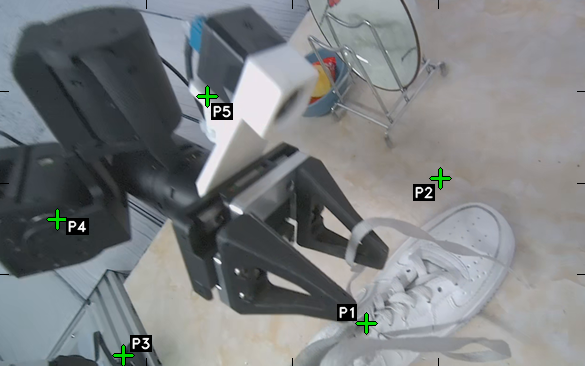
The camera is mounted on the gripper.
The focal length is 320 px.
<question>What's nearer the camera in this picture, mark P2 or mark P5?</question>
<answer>Mark P5.</answer>
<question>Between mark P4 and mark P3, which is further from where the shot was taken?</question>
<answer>Mark P3.</answer>
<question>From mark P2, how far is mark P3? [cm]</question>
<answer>Around 56 cm.</answer>
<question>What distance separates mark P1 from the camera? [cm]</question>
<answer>Around 24 cm.</answer>
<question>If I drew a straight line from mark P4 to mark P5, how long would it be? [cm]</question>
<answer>Around 13 cm.</answer>
